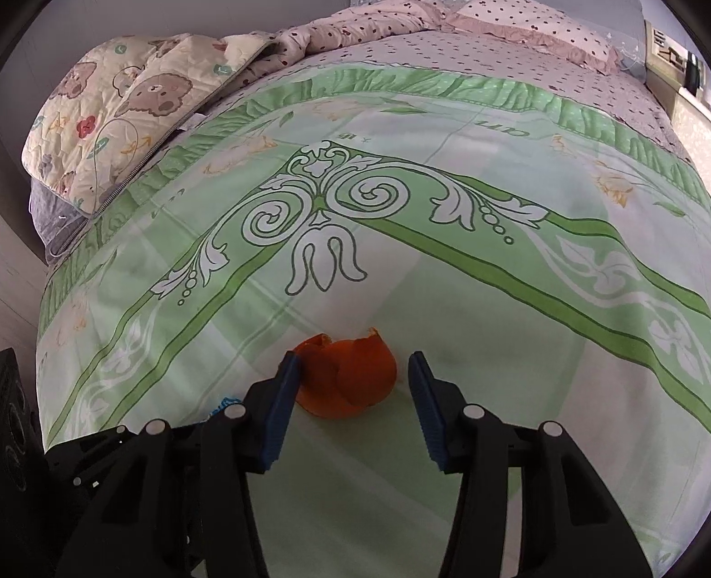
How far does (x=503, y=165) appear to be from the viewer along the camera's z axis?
21.8cm

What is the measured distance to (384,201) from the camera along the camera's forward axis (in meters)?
0.22

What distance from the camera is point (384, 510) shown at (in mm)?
104

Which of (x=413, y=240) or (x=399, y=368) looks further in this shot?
(x=413, y=240)

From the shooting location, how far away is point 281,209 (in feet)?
0.80

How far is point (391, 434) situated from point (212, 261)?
0.20 m

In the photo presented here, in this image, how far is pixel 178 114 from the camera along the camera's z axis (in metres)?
0.50

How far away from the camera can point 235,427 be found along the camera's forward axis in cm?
6.9

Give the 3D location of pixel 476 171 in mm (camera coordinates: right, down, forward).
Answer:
(110, -106, 220)

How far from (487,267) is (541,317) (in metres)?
0.05

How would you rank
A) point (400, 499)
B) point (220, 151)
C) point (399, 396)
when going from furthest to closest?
point (220, 151) → point (399, 396) → point (400, 499)

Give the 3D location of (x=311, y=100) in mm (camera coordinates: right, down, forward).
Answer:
(-80, -344, 422)

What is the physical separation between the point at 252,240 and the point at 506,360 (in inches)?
8.38

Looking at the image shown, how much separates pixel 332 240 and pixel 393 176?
0.09m

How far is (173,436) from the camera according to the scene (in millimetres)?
65

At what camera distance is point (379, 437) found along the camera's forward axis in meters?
0.13

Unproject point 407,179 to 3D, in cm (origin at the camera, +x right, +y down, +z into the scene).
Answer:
(4.6, -9.6, 23.0)

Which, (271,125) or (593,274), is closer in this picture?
(593,274)

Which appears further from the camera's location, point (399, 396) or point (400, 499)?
point (399, 396)

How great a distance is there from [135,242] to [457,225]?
14.92 inches

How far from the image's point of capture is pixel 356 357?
4.78 inches

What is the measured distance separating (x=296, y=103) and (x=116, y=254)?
1.306 feet

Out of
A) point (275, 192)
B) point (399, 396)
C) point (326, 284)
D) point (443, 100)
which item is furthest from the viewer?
point (443, 100)
